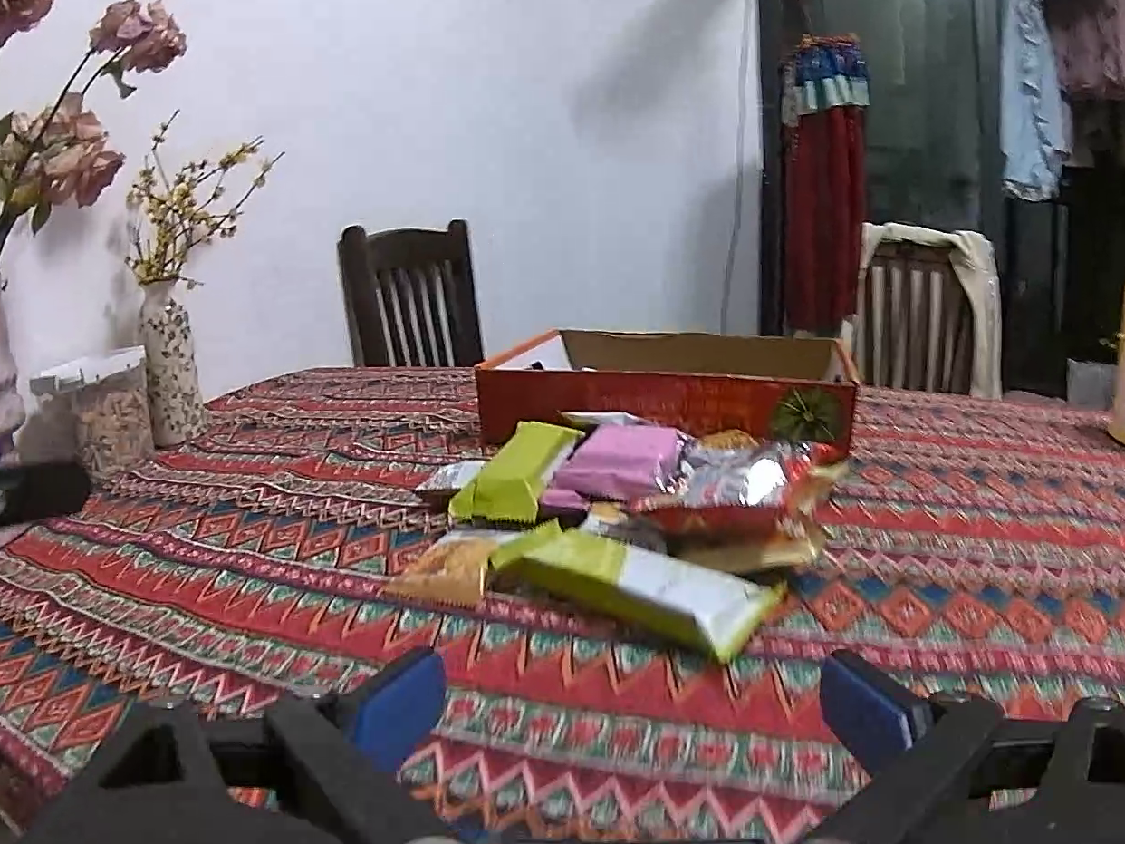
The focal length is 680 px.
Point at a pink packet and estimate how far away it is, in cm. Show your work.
Pixel: (620, 460)
Edge pixels: (566, 462), (677, 462)
Size in the image = 677 - 566 = 111 px
Real size ≈ 7.3 cm
Distance from the camera = focal length · real size / size in the image = 680 · 7.3 / 111 = 44.7 cm
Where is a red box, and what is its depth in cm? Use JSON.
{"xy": [792, 390], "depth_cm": 51.1}
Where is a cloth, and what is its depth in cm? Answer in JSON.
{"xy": [1033, 111], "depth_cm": 188.4}
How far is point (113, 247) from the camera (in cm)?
59.0
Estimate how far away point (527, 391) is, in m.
0.56
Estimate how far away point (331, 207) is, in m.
0.98
